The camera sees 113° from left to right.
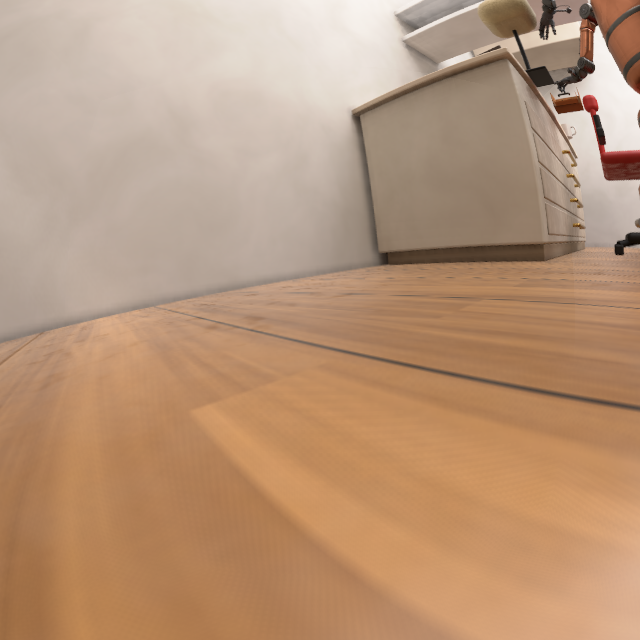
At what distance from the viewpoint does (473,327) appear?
25.5cm

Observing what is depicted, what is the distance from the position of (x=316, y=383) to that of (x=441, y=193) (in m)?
1.18

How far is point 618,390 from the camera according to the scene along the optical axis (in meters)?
0.11

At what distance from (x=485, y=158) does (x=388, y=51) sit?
3.945ft

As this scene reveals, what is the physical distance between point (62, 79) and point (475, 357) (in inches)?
49.95

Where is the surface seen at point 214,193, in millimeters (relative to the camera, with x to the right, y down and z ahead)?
(-352, -422, 987)

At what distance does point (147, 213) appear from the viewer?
85.8cm

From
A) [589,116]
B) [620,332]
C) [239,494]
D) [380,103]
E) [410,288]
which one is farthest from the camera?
[589,116]

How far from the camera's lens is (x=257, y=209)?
3.585 ft

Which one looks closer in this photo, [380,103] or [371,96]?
[380,103]

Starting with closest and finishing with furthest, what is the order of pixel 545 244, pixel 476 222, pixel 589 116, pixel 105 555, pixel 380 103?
pixel 105 555, pixel 545 244, pixel 476 222, pixel 380 103, pixel 589 116

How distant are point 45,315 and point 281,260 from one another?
2.710 ft

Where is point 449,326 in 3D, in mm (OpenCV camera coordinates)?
(113, 6, 269)

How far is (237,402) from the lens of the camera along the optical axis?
16.8 cm

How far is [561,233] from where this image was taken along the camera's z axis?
42.34 inches

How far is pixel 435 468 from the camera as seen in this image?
95 millimetres

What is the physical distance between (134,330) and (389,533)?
516 mm

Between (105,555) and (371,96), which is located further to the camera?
(371,96)

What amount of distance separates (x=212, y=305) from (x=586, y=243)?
353.4 cm

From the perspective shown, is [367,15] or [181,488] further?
[367,15]

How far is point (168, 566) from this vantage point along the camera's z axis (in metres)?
0.06

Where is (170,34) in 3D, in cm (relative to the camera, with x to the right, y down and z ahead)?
(-54.8, -104.7, 77.1)

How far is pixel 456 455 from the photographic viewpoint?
0.325 ft
